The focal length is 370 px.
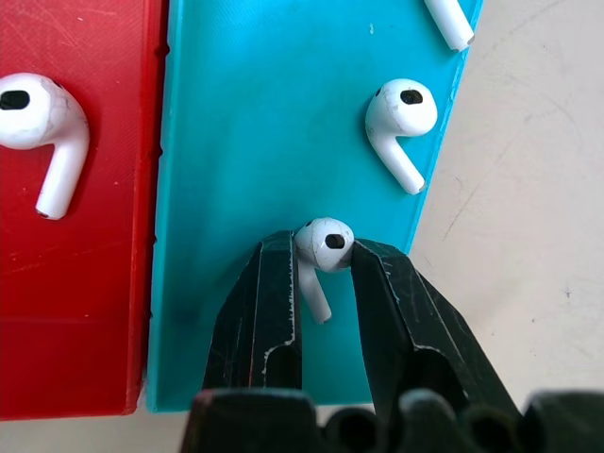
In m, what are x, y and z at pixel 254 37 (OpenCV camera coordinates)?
(-0.010, -0.042, 0.082)

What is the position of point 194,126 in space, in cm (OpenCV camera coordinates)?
(-2.4, -2.3, 8.5)

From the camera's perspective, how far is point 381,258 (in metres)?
0.078

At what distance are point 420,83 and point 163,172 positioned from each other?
6.8 centimetres

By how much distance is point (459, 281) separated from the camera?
12.3 cm

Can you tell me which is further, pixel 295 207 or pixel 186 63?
pixel 295 207

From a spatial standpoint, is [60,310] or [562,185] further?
[562,185]

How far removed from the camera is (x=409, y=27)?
0.300 feet

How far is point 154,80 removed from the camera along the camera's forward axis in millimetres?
72

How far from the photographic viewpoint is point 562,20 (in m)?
0.103

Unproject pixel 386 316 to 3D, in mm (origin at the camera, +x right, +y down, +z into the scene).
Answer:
(16, 17, 68)

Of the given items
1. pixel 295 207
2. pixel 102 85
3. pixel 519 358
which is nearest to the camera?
pixel 102 85

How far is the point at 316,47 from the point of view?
0.285 feet

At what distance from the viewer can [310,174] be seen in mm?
97

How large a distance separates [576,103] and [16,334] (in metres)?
0.168

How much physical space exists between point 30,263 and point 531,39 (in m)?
0.143

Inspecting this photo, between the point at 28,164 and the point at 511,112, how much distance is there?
0.126 metres

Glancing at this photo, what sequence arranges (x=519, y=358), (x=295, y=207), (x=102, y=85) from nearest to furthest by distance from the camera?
(x=102, y=85), (x=295, y=207), (x=519, y=358)

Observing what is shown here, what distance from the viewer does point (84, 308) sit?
0.306 feet

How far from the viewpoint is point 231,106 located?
86 millimetres

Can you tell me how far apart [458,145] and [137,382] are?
10.5cm

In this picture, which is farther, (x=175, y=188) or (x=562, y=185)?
(x=562, y=185)

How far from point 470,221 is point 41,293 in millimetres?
121
